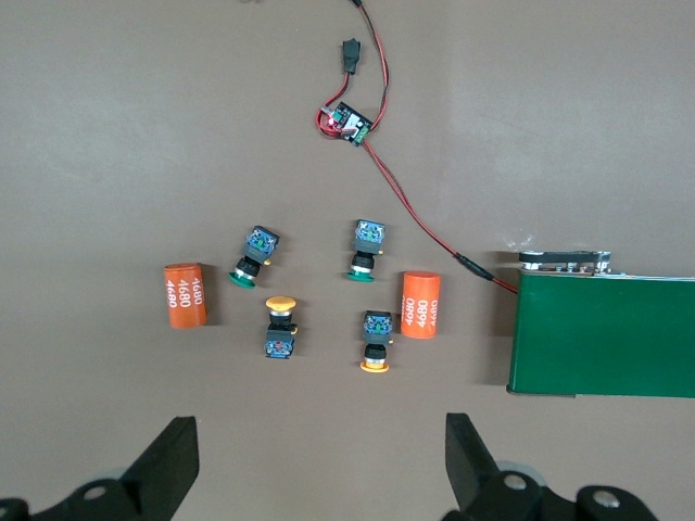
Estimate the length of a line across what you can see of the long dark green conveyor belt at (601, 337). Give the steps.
Physical size ~ 17.6 cm
Opposite edges: (601, 394), (603, 252)
Size in pixels = sqrt((603 - 601)**2 + (394 - 252)**2) = 142 px
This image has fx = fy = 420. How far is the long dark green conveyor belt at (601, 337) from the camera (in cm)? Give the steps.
Depth = focal length * physical size / size in pixels = 420 * 17.6 / 142 = 52.1 cm
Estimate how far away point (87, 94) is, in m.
0.533
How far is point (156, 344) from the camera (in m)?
0.591
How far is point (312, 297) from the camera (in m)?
0.578
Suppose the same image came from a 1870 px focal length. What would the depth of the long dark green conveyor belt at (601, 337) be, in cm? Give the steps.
Depth = focal length * physical size / size in pixels = 1870 * 17.6 / 142 = 231.8 cm
